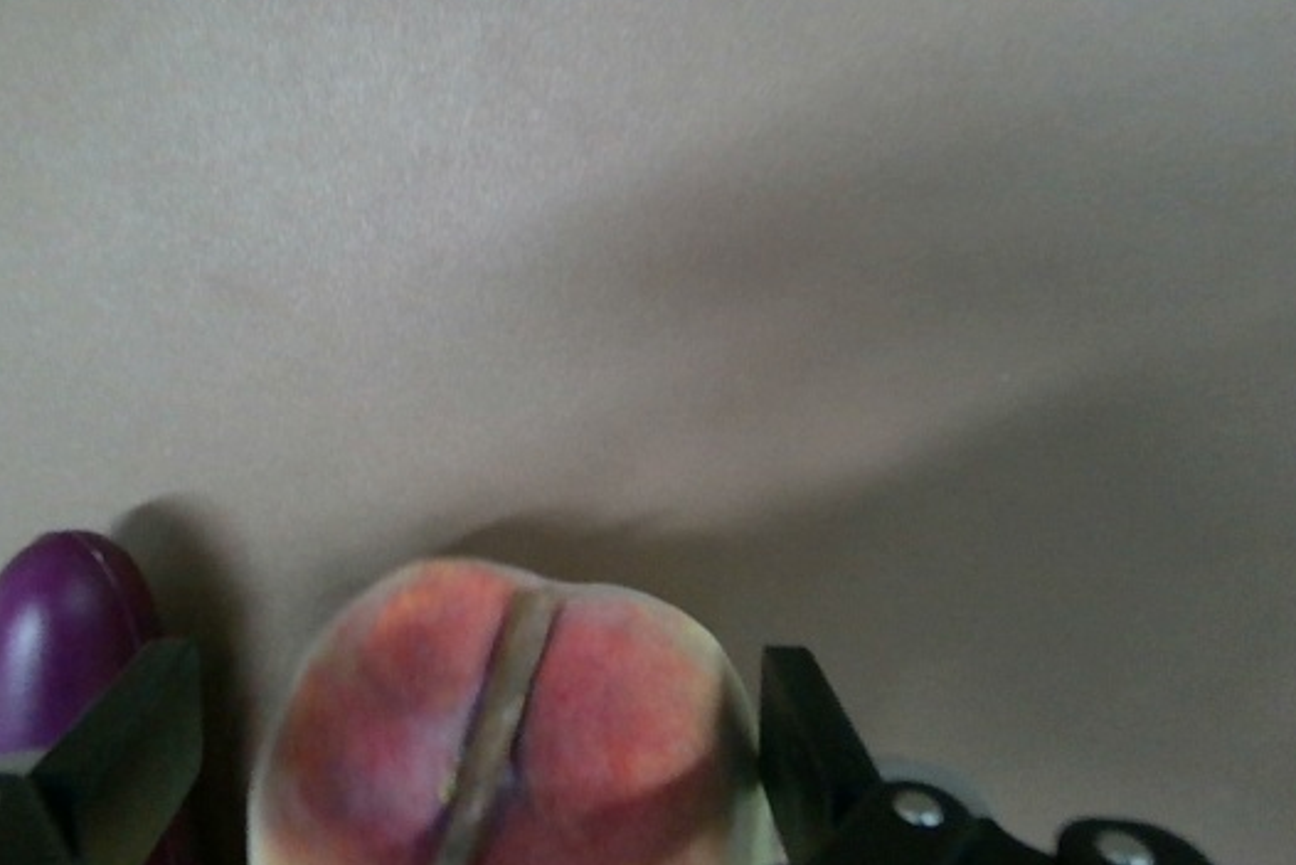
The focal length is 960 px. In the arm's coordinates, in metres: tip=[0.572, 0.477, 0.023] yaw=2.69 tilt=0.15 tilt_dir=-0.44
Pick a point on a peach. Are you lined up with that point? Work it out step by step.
Peach: pixel (498, 738)
Where the gripper would land: (488, 668)
Gap right in the picture ≈ 0.008 m
Gap up in the picture ≈ 0.005 m, after correcting for the viewing angle (in raw pixels, the point is below the landing spot)
Picture right, in the arm's axes = (cos(yaw), sin(yaw)) = (cos(2.69), sin(2.69)) = (-0.900, 0.436)
Picture up, in the arm's axes = (-sin(yaw), cos(yaw)) = (-0.436, -0.900)
Move = gap right · picture right + gap up · picture up = 0.008 · (-0.900, 0.436) + 0.005 · (-0.436, -0.900) = (-0.009, -0.001) m
New position = tip + move = (0.572, 0.477) + (-0.009, -0.001) = (0.563, 0.476) m
Length of the move = √((-0.009)² + (-0.001)²) = 0.009 m
Lined up (within 0.02 m)? 0.009 < 0.02, so yes
